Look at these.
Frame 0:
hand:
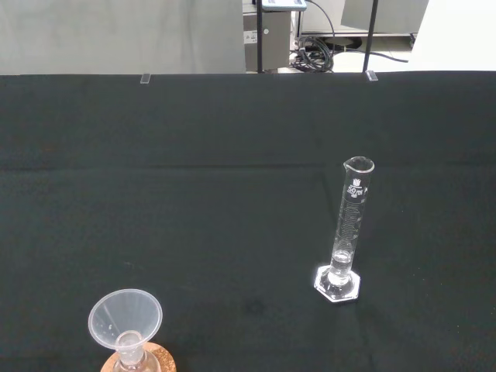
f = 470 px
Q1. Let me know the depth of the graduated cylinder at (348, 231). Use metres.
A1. 0.537 metres

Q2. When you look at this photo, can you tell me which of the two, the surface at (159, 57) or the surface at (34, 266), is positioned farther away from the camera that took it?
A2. the surface at (159, 57)

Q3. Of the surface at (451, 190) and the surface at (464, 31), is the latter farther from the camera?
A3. yes

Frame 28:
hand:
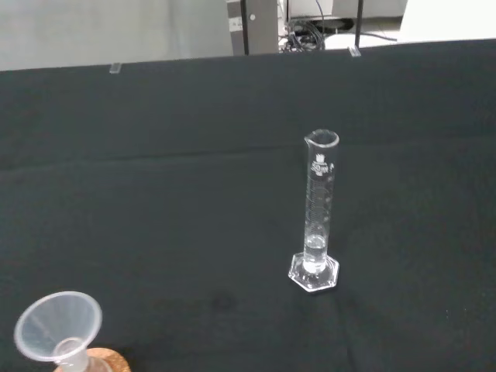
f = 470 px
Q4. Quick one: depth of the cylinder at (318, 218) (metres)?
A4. 0.490 metres

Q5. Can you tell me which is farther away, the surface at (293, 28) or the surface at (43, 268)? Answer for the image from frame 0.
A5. the surface at (293, 28)

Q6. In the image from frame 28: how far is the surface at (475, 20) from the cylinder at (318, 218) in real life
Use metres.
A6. 1.118 metres

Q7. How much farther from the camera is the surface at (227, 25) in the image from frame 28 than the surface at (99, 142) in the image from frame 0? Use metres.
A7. 1.179 metres

